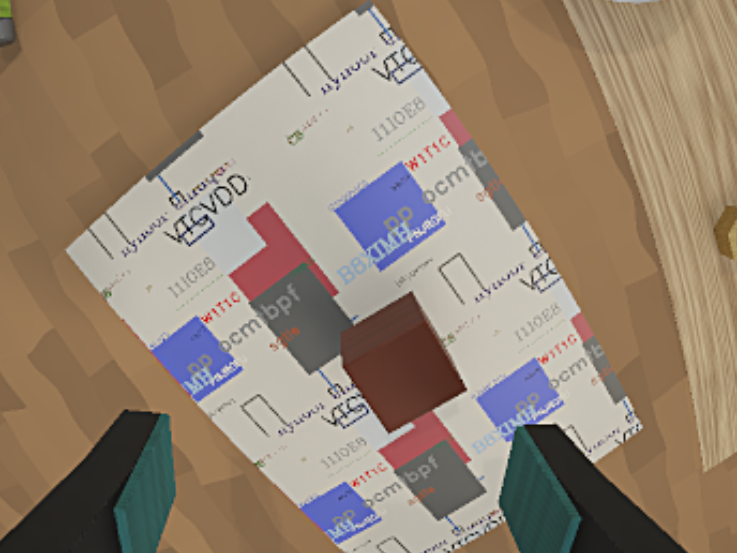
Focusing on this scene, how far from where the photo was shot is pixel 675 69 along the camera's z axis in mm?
176

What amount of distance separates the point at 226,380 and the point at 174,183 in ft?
0.224

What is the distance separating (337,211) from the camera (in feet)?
0.569

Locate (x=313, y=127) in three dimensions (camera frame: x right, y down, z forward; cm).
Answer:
(-1.6, -4.5, 16.6)

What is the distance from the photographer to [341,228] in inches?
6.88

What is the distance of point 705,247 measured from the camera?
19.6cm

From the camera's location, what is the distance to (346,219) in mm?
174

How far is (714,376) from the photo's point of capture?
0.212m

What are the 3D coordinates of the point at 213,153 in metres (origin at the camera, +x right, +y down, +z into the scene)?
(-0.047, -0.038, 0.166)

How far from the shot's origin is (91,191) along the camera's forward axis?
0.175 m

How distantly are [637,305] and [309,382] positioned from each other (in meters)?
0.125

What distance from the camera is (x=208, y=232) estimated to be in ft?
0.565

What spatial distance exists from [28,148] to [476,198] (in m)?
0.152

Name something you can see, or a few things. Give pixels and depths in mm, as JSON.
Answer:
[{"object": "block", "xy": [399, 363], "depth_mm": 159}, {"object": "book", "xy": [331, 249], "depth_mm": 176}]
